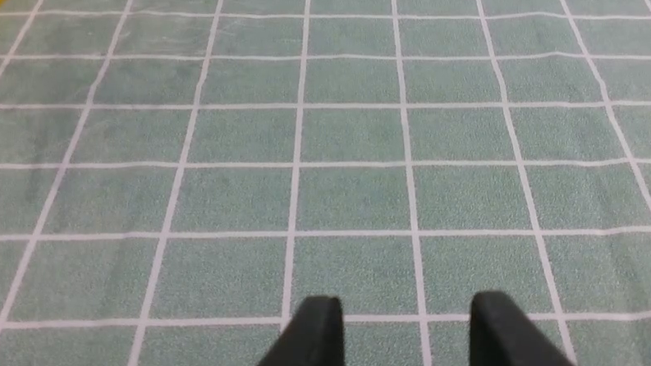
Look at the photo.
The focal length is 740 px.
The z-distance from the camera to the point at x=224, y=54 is 0.380 meters.
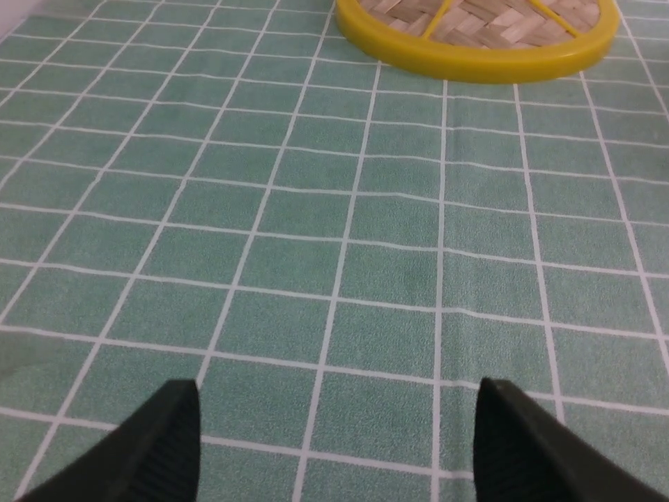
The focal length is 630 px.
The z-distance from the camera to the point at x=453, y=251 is 0.317 meters.
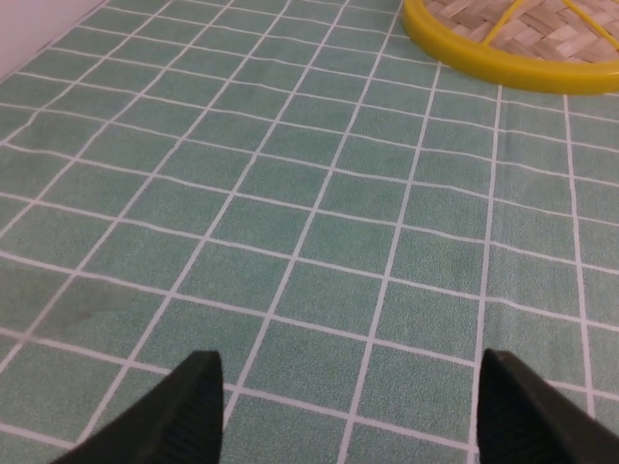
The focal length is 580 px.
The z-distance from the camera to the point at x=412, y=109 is 0.410 meters.
